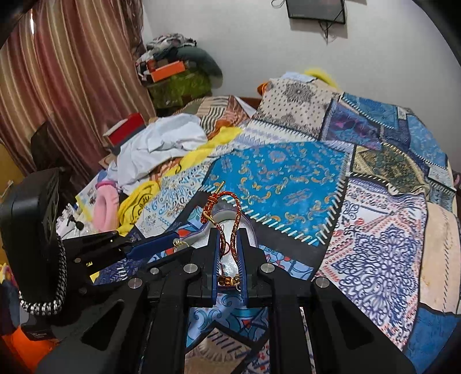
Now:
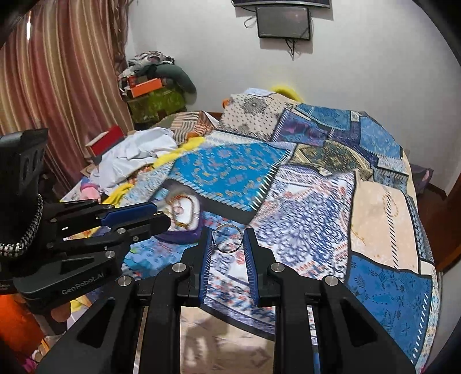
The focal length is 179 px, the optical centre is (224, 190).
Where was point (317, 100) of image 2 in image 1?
[354, 89]
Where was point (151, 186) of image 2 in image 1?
[181, 198]
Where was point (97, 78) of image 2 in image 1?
[113, 64]
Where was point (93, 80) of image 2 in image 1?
[109, 67]
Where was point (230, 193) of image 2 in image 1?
[290, 217]
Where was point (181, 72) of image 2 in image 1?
[205, 55]
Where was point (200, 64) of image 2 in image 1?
[225, 46]
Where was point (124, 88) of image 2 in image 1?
[143, 72]
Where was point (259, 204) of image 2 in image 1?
[328, 236]
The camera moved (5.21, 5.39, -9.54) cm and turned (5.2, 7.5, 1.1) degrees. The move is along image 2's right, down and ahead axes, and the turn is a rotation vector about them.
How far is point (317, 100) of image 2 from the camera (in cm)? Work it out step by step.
Same point in image 1: (354, 89)
Lens distortion: too large to triangulate
Depth by eye ≈ 116.7 cm
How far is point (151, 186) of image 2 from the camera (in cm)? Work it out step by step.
Same point in image 1: (181, 198)
Lens distortion: small
Without the rotation = (181, 198) rotated by (-5.2, -7.5, -1.1) degrees = (155, 216)
Parallax in y = 216 - 186 = 30 px
Pixels from centre = 216 - 190 = 26 px
Depth = (focal length * move down - pixels from centre * move ahead) / parallax = (179 * 5.39 - 26 * (-9.54)) / 30 = (964.81 - (-248.04)) / 30 = 1212.85 / 30 = 40.4 cm
